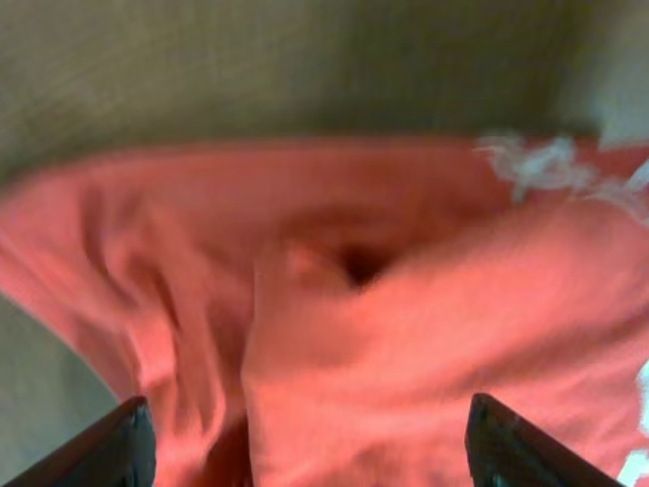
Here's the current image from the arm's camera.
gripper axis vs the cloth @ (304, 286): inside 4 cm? Yes
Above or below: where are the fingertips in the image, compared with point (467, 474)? Above
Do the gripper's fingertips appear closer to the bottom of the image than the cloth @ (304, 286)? Yes
